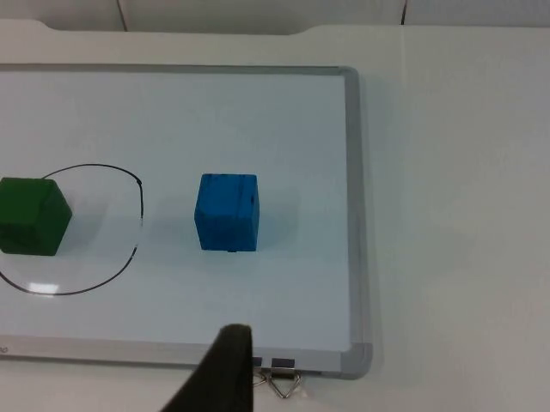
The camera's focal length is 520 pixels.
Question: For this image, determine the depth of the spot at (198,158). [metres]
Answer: About 0.549 metres.

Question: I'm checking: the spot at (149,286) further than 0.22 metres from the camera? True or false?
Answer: True.

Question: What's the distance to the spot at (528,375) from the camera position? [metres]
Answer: About 0.391 metres.

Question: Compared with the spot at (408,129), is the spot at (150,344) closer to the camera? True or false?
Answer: True.

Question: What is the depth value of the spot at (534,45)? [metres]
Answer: About 0.657 metres.

